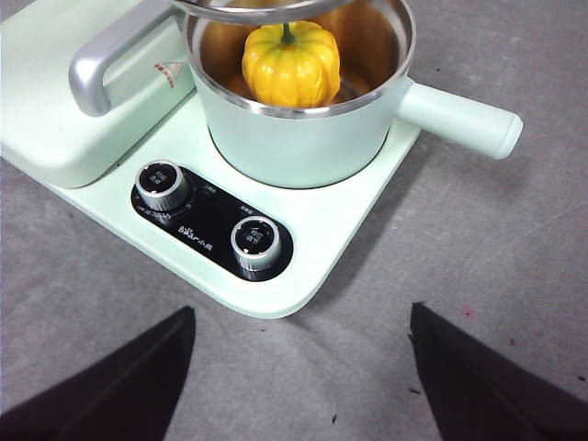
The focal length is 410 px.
> Suppose you drive the end effector forward by 0.08 m. Would you still come up short of the chrome handle at (x=90, y=63)? True or false?
true
> What horizontal-and-vertical displacement aligns the gripper with the glossy yellow-orange pumpkin, in m?
About 0.008 m left and 0.071 m up.
> Tell me the horizontal and vertical moves to align the end effector with the lid at (x=254, y=14). I need it in m.
The offset is 0.028 m left and 0.096 m up.
> What's the sideways correction so the jaws line up with the chrome handle at (x=90, y=63), in m?
Looks like 0.146 m left.
> Still short of the glossy yellow-orange pumpkin after the jaws advance 0.6 m straight ahead? True or false?
false
